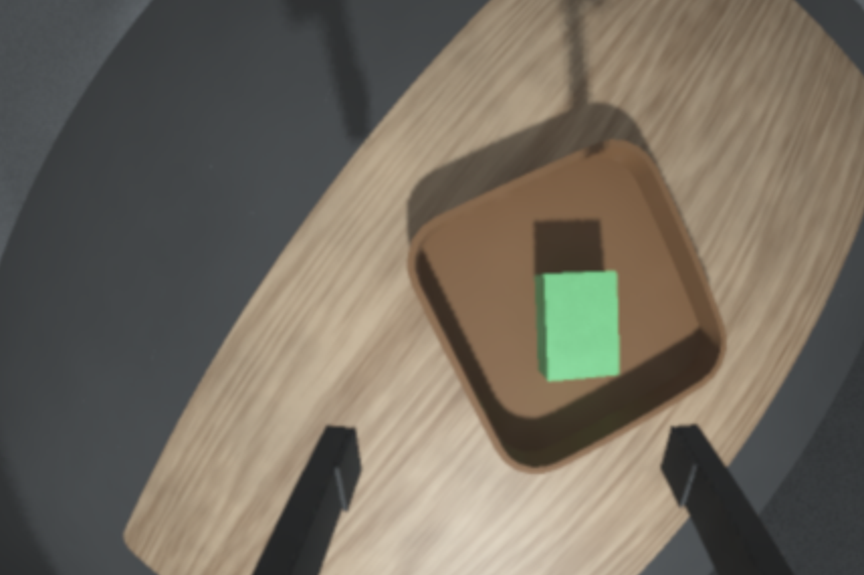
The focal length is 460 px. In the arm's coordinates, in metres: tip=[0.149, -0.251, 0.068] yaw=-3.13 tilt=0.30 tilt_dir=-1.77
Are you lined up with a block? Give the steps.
Block: pixel (576, 325)
Where the gripper would land: (485, 371)
Gap right in the image ~ 0.040 m
Gap up in the image ~ 0.026 m
Image right, in the arm's axes = (cos(yaw), sin(yaw)) = (cos(-3.13), sin(-3.13)) = (-1.000, -0.012)
Image up, in the arm's axes = (-sin(yaw), cos(yaw)) = (0.012, -1.000)
Move = gap right * image right + gap up * image up = 0.040 * (-1.000, -0.012) + 0.026 * (0.012, -1.000) = (-0.040, -0.026) m
New position = tip + move = (0.149, -0.251) + (-0.040, -0.026) = (0.109, -0.277) m
Distance to move = sqrt((-0.040)**2 + (-0.026)**2) = 0.048 m
Lined up (within 0.02 m)? 0.048 >= 0.02, so no
